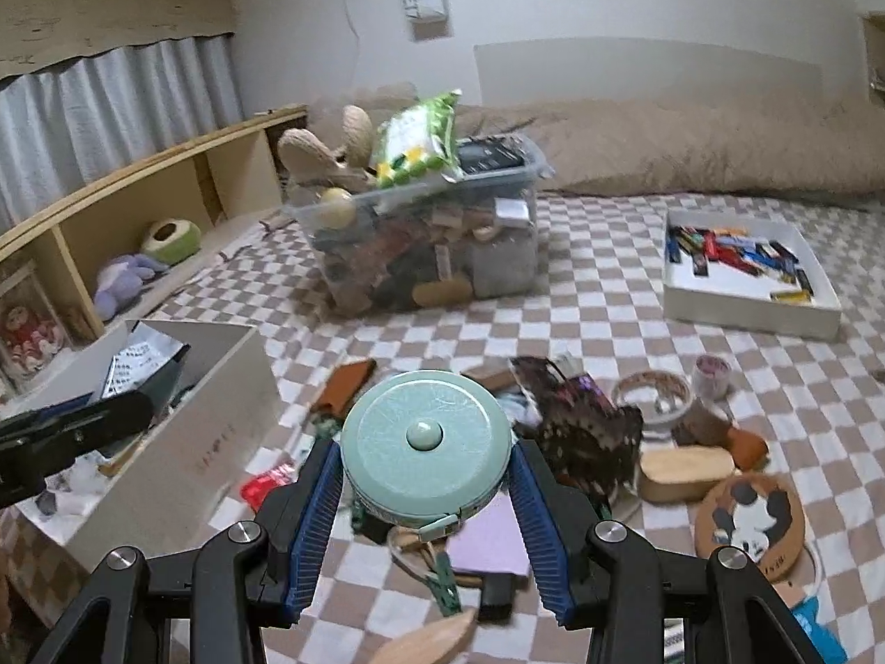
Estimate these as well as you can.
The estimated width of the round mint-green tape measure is 4.4cm.
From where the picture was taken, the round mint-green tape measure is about 10.7cm away.
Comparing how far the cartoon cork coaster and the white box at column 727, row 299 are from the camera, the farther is the white box.
